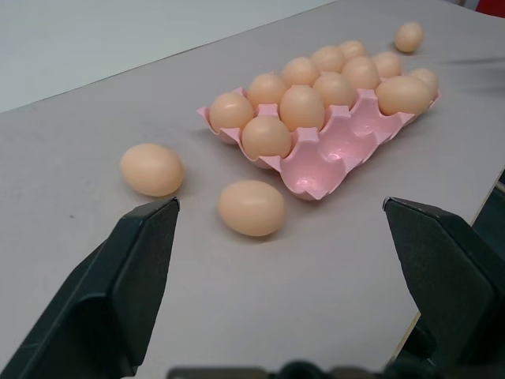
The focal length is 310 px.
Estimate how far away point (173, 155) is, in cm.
22.6
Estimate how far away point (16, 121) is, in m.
0.276
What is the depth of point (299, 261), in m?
0.205
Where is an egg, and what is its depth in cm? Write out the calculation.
Position in the image: (251, 208)
Edge pixels: (218, 208), (285, 208)
Apparent size = 285 - 218 = 67 px
True size ~ 4.4 cm
Distance from the camera = focal length * true size / apparent size = 310 * 4.4 / 67 = 20.4 cm
